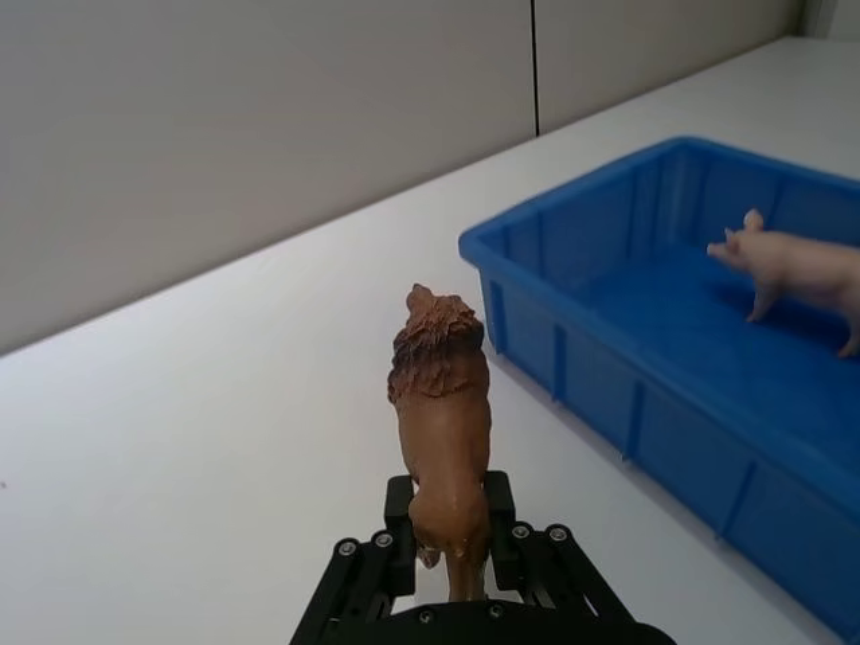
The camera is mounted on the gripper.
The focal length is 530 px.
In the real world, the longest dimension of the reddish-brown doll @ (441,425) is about 8.0 cm.
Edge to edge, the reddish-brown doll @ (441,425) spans 2.8 cm.
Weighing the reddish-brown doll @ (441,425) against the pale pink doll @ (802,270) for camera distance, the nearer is the reddish-brown doll.
